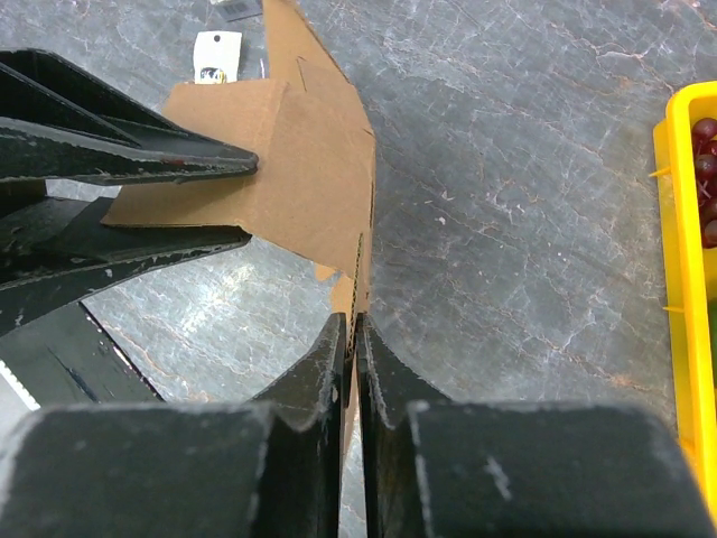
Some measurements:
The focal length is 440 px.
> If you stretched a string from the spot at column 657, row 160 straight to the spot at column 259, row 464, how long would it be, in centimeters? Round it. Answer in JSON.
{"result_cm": 49}
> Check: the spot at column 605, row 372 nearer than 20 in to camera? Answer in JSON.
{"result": true}
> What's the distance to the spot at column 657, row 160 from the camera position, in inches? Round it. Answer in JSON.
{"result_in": 16}
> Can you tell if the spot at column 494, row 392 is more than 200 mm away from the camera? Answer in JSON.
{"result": true}
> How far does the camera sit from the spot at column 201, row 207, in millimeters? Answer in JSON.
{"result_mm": 153}
